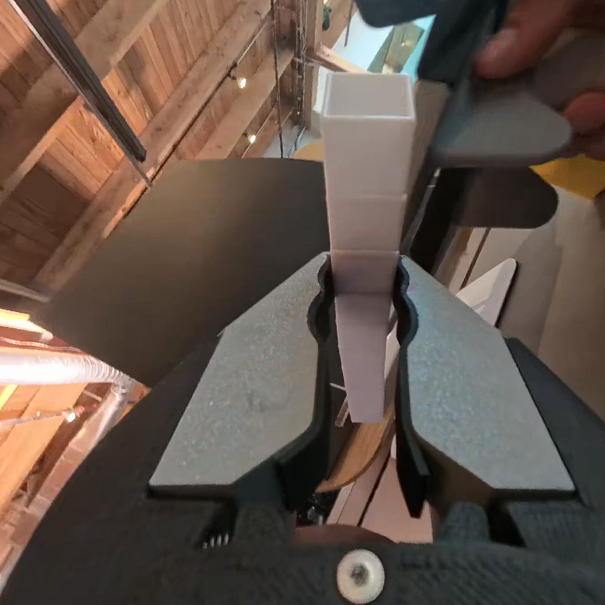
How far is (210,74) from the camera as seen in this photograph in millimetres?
4563

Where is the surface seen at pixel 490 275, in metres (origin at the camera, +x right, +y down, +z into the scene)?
(0.212, -0.031, 0.420)

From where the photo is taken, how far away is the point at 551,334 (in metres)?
0.253

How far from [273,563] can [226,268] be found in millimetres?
383

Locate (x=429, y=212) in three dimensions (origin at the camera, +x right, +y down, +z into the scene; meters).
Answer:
(0.065, -0.045, 0.192)

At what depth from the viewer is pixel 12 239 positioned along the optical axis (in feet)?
12.086

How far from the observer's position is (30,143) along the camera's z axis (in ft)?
9.964

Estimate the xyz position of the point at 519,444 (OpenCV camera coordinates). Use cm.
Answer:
(3.8, 2.5, 6.5)

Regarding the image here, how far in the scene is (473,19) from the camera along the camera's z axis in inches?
5.39

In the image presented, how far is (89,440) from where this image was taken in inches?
206.42

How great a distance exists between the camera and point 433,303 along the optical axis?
102 millimetres

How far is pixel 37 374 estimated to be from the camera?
3420 millimetres

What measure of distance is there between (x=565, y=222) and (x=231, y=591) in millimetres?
366

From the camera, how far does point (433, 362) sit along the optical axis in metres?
0.084
